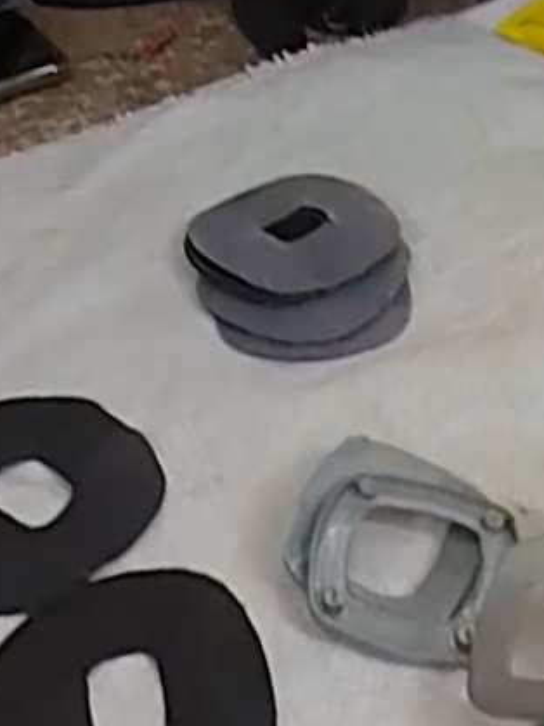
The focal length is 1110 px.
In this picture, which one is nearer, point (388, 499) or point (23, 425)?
point (388, 499)

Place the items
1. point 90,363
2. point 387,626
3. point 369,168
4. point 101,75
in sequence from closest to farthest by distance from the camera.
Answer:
point 387,626, point 90,363, point 369,168, point 101,75

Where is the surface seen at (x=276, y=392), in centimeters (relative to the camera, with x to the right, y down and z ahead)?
(0.2, 1.0, 40.9)

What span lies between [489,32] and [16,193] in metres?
0.274

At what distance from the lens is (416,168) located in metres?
0.504

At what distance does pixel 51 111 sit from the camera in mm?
567

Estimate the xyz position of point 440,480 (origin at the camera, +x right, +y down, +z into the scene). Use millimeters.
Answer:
(55, 38, 365)

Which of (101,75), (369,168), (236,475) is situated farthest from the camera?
(101,75)

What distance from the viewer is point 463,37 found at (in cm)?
59.1

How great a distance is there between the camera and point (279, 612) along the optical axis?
0.347 metres

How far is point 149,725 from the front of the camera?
321 mm

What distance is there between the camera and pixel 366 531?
0.353 metres

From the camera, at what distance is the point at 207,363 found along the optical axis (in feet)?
1.372

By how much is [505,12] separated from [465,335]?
27.0cm

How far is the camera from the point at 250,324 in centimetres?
42.9

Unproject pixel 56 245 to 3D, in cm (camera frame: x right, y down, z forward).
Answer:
(-9.2, -5.1, 48.0)

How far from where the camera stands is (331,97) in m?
0.553

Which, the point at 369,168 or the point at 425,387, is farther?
the point at 369,168

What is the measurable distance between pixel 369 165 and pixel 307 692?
26.3 centimetres

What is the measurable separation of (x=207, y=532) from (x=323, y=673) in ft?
0.199

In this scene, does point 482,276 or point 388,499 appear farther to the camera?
point 482,276

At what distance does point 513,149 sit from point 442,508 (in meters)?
0.217

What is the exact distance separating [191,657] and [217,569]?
3.0cm
